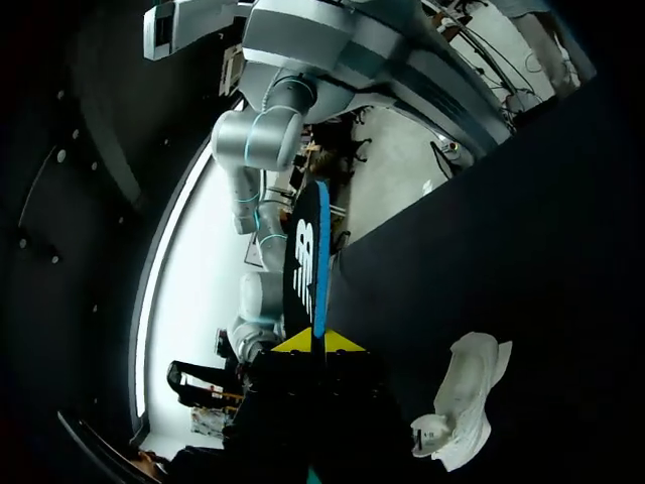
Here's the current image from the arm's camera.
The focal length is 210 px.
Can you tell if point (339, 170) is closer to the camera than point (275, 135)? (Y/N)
N
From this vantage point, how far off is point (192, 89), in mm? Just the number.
2465
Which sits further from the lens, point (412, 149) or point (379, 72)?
point (412, 149)
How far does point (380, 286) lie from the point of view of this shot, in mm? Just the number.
644
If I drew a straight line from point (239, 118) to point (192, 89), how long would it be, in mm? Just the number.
3921
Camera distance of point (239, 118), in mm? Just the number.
343
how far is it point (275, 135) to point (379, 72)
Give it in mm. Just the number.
301
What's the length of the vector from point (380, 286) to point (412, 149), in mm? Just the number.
1851
